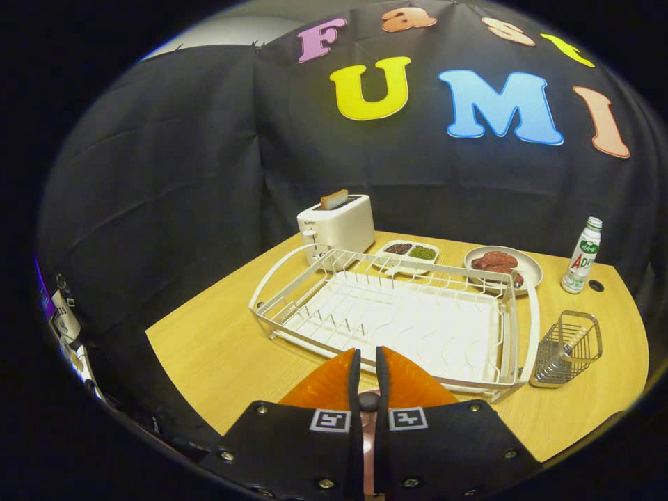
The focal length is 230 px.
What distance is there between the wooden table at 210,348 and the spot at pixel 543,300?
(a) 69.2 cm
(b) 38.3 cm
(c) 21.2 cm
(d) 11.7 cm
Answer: a
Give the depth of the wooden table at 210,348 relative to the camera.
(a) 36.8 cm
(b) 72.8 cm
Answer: a
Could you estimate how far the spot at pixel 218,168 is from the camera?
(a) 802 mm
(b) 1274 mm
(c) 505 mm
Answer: a
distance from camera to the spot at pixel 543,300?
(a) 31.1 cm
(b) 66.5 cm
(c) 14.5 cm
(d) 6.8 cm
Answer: a
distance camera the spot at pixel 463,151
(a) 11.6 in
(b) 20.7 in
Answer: b
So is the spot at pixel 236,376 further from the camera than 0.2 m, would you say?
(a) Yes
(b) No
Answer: a
